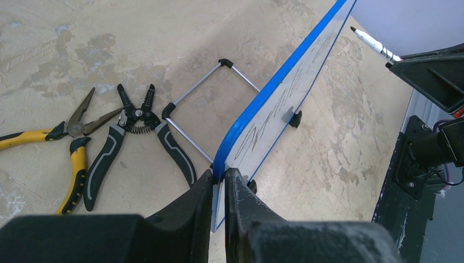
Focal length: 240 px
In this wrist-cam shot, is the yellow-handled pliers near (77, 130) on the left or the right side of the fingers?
Left
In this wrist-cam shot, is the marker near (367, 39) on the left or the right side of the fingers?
Right
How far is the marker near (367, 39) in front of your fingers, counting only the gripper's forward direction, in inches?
6.8 inches
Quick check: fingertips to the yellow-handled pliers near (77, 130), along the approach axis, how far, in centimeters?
10.9 centimeters
